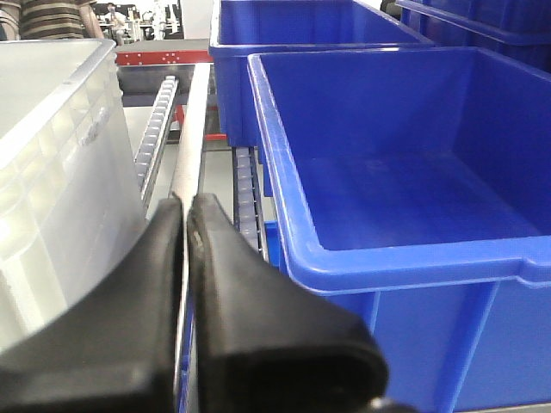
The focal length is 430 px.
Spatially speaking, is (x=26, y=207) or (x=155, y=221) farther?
(x=26, y=207)

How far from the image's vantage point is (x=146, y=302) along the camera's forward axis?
0.232 ft

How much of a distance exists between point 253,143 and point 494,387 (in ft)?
1.646

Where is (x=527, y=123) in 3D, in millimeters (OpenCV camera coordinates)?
(293, -78, 497)

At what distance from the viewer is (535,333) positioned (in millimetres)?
246

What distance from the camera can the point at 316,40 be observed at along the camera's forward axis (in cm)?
104.5

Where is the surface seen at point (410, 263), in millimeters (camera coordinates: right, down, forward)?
(65, 35, 205)

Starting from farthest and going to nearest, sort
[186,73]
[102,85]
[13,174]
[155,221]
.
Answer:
[186,73]
[102,85]
[13,174]
[155,221]

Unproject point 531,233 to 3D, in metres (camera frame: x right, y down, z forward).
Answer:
(0.289, 0.049, 0.483)

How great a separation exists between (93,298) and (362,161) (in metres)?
0.598

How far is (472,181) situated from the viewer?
1.940 feet

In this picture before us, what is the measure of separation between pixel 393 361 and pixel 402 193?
0.351m

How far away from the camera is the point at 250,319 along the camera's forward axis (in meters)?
0.063

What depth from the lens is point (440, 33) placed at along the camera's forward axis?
0.780 m

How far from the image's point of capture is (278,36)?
3.338 ft

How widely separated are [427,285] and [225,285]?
0.159 meters

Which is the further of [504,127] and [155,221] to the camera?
[504,127]

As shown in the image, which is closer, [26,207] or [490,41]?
[26,207]

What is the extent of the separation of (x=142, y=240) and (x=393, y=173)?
556mm

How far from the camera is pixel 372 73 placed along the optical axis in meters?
0.602

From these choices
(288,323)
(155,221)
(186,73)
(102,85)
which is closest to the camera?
(288,323)

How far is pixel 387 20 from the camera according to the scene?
0.792m

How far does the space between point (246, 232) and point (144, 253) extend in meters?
0.449
